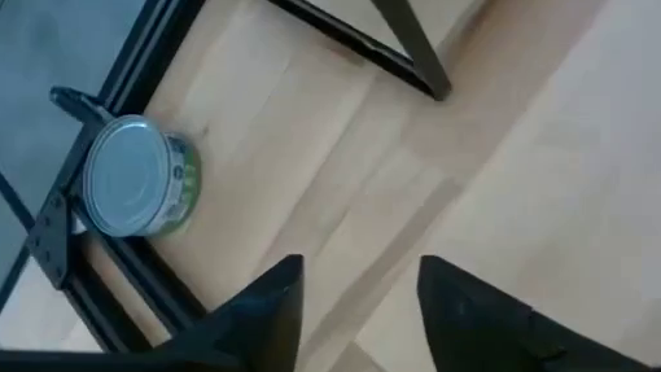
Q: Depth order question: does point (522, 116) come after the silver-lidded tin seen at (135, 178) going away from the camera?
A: nope
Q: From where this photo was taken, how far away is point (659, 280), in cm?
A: 18.1 cm
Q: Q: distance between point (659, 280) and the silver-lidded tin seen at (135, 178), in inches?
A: 11.3 in
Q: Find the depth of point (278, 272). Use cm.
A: 9.1 cm
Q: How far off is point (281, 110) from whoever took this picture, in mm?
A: 271 mm
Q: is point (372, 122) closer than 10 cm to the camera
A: nope
